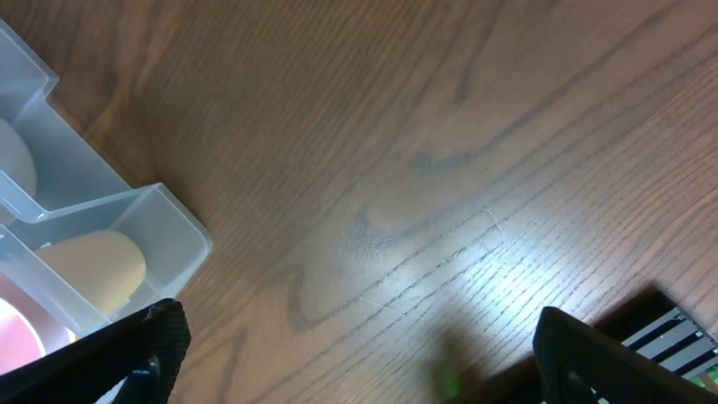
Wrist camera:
Question: Point (609, 226) is how far from the camera?
Answer: Roughly 25.6 cm.

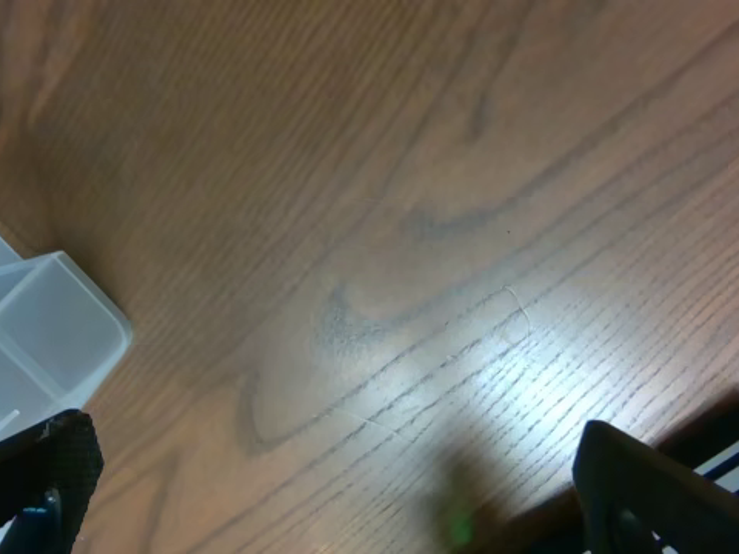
Question: Point (528, 356) is how far from the camera?
Answer: Roughly 28.2 cm.

